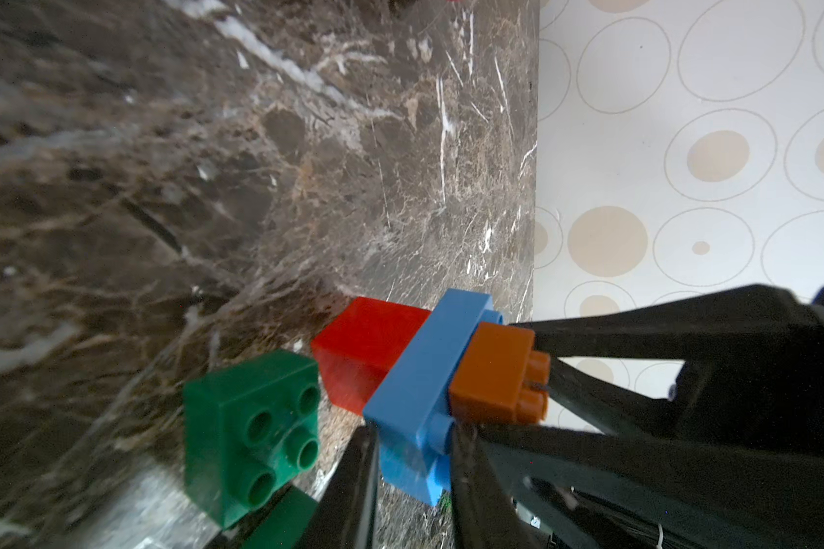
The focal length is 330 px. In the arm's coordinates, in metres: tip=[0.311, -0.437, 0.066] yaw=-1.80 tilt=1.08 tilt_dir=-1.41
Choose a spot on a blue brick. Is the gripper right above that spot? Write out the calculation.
Blue brick: at (423, 369)
Spot straight below the gripper: (411, 441)
Offset right in the picture: about 0.012 m
Offset up in the picture: about 0.016 m
Picture right, in the arm's axes = (cos(yaw), sin(yaw)) = (cos(-1.80), sin(-1.80)) = (-0.227, -0.974)
Picture up, in the arm's axes = (-sin(yaw), cos(yaw)) = (0.974, -0.227)
Move = offset right * picture right + offset up * picture up = 0.012 * (-0.227, -0.974) + 0.016 * (0.974, -0.227) = (0.013, -0.015) m
New position = tip + move = (0.311, -0.437) + (0.013, -0.015) = (0.324, -0.452) m
Distance to move = sqrt(0.013^2 + (-0.015)^2) = 0.01985 m
Lined up (within 0.02 m)? 0.01985 < 0.02, so yes
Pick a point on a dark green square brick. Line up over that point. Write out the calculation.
Dark green square brick: at (246, 419)
Spot straight below the gripper: (411, 441)
Offset right in the picture: about -0.030 m
Offset up in the picture: about 0.014 m
Picture right, in the arm's axes = (cos(yaw), sin(yaw)) = (cos(-1.80), sin(-1.80)) = (-0.227, -0.974)
Picture up, in the arm's axes = (-sin(yaw), cos(yaw)) = (0.974, -0.227)
Move = offset right * picture right + offset up * picture up = -0.030 * (-0.227, -0.974) + 0.014 * (0.974, -0.227) = (0.020, 0.026) m
New position = tip + move = (0.311, -0.437) + (0.020, 0.026) = (0.331, -0.411) m
Distance to move = sqrt(0.020^2 + 0.026^2) = 0.033 m
Lined up before moving (within 0.02 m)? 0.033 >= 0.02, so no
